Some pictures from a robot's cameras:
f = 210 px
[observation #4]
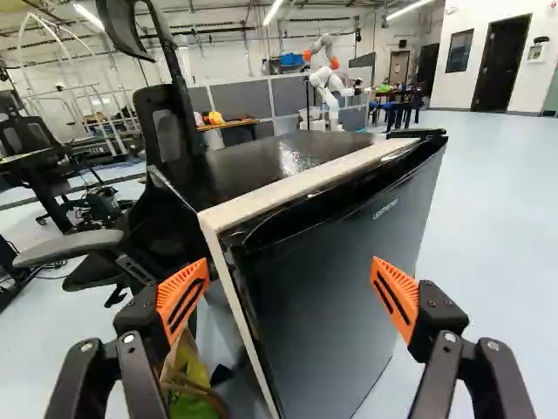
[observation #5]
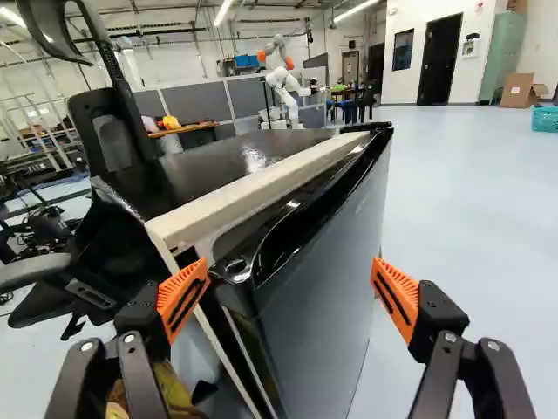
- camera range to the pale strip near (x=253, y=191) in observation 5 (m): 0.23
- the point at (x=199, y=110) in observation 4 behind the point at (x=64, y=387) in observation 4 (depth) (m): 2.68
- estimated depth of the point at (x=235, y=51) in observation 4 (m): 6.00
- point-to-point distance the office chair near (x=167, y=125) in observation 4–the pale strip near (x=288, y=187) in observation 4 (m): 0.57
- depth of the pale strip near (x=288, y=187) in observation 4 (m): 0.25
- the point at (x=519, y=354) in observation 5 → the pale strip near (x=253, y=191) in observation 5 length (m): 1.14
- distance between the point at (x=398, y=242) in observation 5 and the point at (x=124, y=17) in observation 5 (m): 8.05
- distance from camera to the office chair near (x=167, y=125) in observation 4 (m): 0.61
